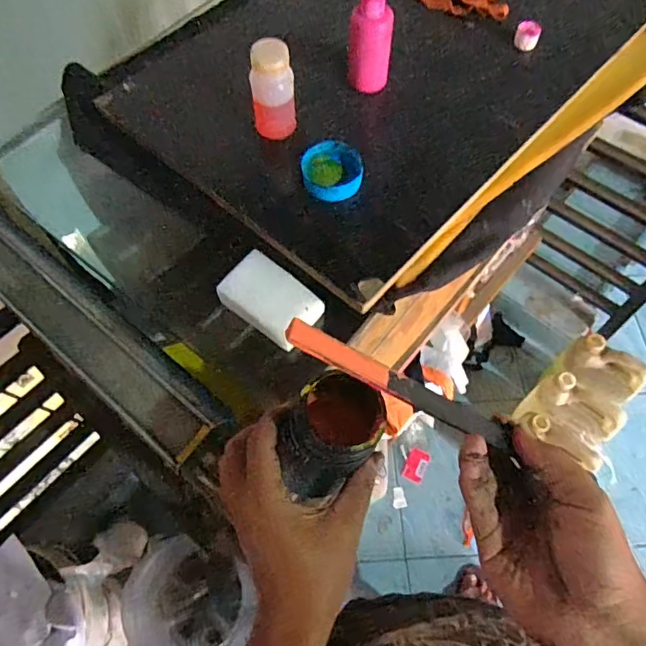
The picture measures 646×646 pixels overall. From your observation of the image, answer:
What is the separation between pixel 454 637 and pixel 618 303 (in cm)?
123.4

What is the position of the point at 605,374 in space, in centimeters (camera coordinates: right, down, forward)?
(66.6, 12.2, 122.6)

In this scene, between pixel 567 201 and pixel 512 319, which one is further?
pixel 512 319

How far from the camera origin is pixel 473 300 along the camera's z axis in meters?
1.14

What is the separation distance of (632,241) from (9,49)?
1894 mm

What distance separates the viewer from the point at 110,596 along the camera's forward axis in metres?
1.13

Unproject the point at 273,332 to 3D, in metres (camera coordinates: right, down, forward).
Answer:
(-0.046, 0.009, 0.482)

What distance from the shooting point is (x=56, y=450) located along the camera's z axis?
1171mm

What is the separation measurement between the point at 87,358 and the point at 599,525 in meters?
0.42

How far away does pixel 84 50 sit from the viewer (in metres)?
1.70

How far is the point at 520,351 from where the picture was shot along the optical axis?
153.6 cm

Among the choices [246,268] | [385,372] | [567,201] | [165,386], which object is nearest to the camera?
[385,372]

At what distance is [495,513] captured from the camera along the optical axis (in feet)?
0.99

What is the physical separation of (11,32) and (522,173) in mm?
1753

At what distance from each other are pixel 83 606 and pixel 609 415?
1.16 m

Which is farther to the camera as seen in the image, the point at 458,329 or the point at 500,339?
the point at 500,339

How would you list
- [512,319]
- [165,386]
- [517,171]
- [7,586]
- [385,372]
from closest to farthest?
[385,372], [165,386], [517,171], [7,586], [512,319]

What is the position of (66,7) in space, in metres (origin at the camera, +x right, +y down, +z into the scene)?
(-0.798, -0.983, 1.615)

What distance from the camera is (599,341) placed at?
1241 mm

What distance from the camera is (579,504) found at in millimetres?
278

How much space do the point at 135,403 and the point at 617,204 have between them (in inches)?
45.72

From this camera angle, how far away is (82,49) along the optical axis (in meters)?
1.70

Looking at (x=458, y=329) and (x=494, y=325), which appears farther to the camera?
(x=494, y=325)
